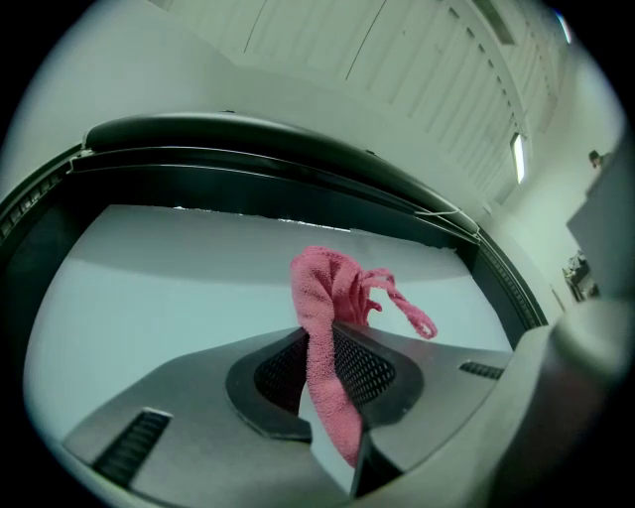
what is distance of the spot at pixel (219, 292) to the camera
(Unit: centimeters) 10.7
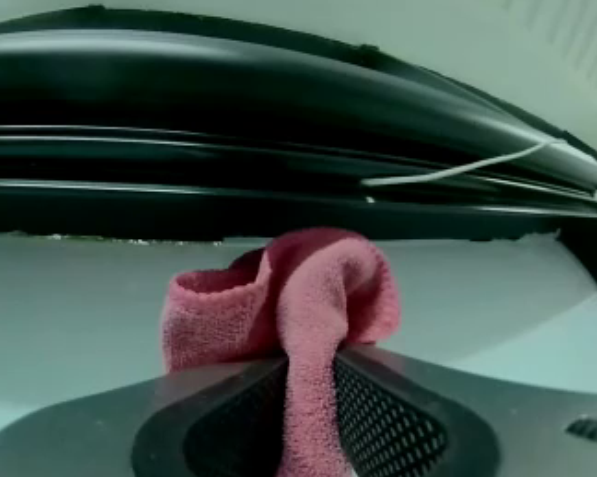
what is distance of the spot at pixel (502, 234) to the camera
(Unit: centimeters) 24.6
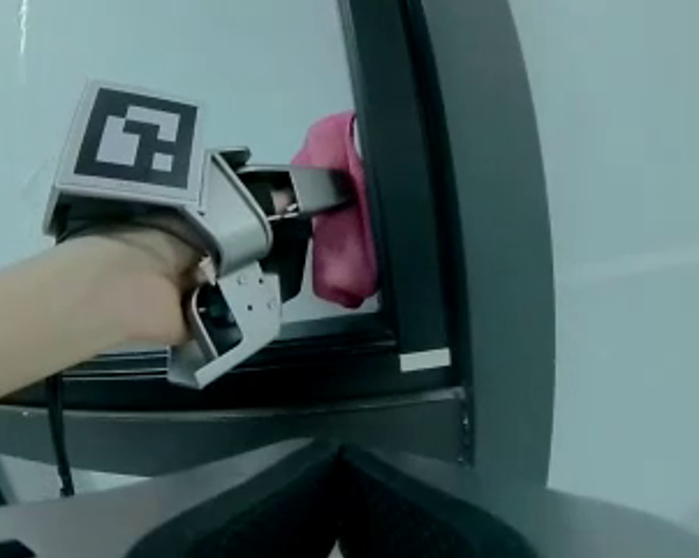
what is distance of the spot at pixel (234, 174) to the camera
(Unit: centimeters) 18.9
